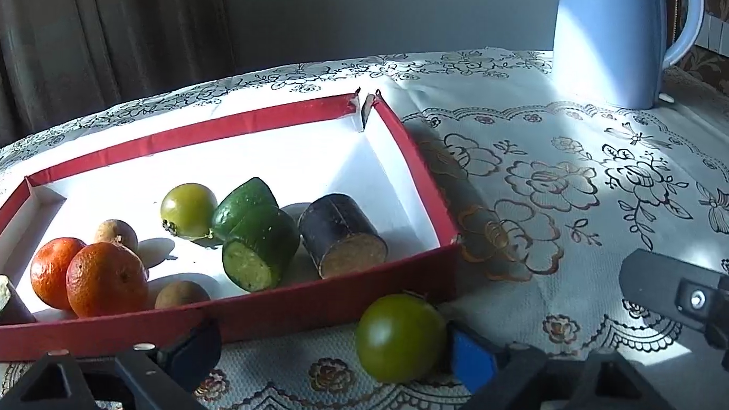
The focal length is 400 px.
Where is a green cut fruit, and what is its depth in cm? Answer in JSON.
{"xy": [260, 247], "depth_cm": 18.2}
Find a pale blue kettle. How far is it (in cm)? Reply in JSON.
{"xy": [612, 54], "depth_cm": 33.5}
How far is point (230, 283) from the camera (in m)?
0.20
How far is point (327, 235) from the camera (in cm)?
17.7
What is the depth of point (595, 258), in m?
0.19
